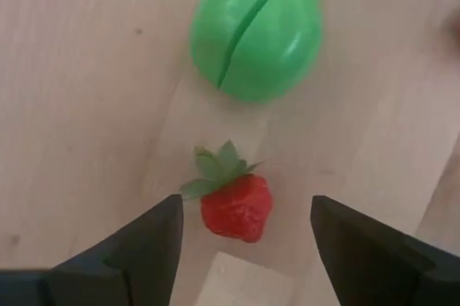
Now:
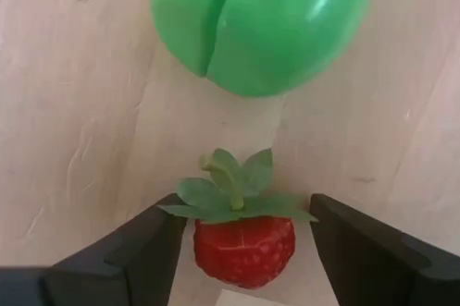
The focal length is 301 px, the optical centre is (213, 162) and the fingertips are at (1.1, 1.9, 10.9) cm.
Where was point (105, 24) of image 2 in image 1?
[153, 49]
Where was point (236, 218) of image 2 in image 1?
[228, 181]
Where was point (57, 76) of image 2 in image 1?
[115, 81]
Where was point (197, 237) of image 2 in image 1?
[203, 203]
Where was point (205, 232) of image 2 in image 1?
[208, 198]
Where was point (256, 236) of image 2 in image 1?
[242, 192]
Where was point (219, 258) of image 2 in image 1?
[219, 214]
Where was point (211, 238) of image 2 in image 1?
[212, 201]
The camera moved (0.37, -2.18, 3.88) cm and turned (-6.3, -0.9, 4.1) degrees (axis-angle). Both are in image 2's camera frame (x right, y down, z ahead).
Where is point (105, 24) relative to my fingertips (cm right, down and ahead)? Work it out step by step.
In image 1: (153, 49)
Lens distortion: small
With the camera's turn undone = (153, 49) rotated by (6.3, 0.9, -4.1) degrees = (146, 15)
Disparity in x = 146 − 105 = 41 px
Pixels from centre = 146 − 213 = -67 px
Depth = (focal length × move right − pixels from centre × move ahead) / disparity = (301 × 0.37 − (-67) × 3.88) / 41 = (111.37 − (-259.96)) / 41 = 371.33 / 41 = 9.1 cm
Right of the camera = (x − centre x) × depth / focal length = (105 − 213) × 9.1 / 301 = -3.3 cm
Down from the camera = (y − centre y) × depth / focal length = (24 − 162) × 9.1 / 301 = -4.2 cm
Offset = (right, down, depth) − fingertips = (-3.3, -4.2, 9.1) − (1.1, 1.9, 10.9) = (-4.4, -6.1, -1.8) cm
Between the fingers? no
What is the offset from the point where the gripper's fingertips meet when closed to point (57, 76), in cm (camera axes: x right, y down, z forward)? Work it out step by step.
In image 1: (115, 81)
Lens distortion: small
With the camera's turn undone = (115, 81) rotated by (6.3, 0.9, -4.1) degrees = (110, 52)
Disparity in x = 110 − 57 = 53 px
Pixels from centre = 110 − 213 = -103 px
Depth = (focal length × move right − pixels from centre × move ahead) / disparity = (301 × 0.37 − (-103) × 3.88) / 53 = (111.37 − (-399.64)) / 53 = 511.01 / 53 = 9.6 cm
Right of the camera = (x − centre x) × depth / focal length = (57 − 213) × 9.6 / 301 = -5.0 cm
Down from the camera = (y − centre y) × depth / focal length = (76 − 162) × 9.6 / 301 = -2.7 cm
Offset = (right, down, depth) − fingertips = (-5.0, -2.7, 9.6) − (1.1, 1.9, 10.9) = (-6.1, -4.6, -1.3) cm
Between the fingers? no
